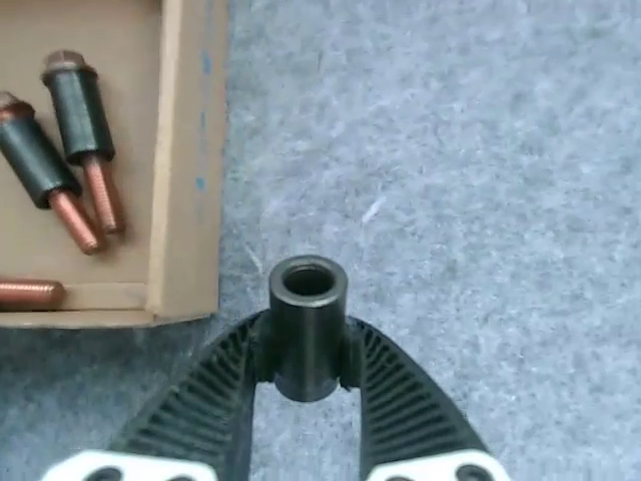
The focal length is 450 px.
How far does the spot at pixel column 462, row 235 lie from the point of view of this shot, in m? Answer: about 0.181 m
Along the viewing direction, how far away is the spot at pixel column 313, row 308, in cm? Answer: about 10.2 cm
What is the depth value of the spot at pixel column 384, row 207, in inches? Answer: about 7.2 in
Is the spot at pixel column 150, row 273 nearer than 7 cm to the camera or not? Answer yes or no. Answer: no
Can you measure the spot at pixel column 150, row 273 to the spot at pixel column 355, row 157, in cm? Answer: about 9.5 cm
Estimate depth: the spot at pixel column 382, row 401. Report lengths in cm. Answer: about 9.3 cm
